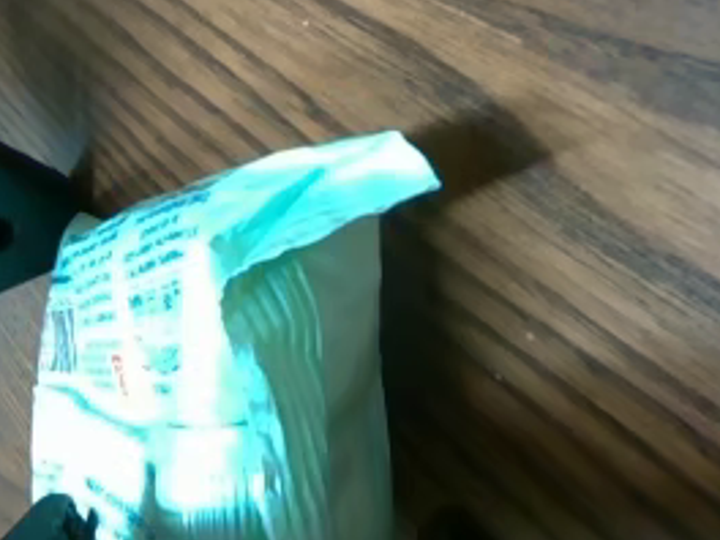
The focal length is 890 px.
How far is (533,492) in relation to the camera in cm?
10.5

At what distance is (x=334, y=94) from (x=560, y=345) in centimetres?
4.3

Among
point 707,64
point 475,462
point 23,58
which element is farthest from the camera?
point 23,58

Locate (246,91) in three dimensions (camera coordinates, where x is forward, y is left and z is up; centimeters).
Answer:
(12.9, 1.7, 2.6)

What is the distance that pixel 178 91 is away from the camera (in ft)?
0.464

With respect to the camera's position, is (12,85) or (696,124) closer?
(696,124)

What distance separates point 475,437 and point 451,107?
40 mm

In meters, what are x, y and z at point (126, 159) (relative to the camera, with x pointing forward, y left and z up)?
(0.158, 0.043, 0.020)

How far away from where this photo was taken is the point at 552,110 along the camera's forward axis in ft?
0.304

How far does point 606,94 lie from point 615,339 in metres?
0.025

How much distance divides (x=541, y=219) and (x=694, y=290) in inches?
0.69

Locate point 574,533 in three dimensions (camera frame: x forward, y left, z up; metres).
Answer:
(0.102, -0.023, -0.029)

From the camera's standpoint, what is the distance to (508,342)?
103 mm

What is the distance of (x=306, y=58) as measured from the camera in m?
0.118

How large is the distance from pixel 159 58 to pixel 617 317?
0.289ft

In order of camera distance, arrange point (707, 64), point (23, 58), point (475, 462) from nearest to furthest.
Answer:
point (707, 64), point (475, 462), point (23, 58)

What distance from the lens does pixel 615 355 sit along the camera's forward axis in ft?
0.307

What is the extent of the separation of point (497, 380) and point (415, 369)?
13 millimetres

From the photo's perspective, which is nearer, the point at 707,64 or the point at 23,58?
the point at 707,64

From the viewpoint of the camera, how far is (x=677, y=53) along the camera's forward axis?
8.2 cm

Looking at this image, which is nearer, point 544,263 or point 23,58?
point 544,263

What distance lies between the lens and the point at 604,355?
0.310 feet

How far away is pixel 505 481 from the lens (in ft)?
0.354
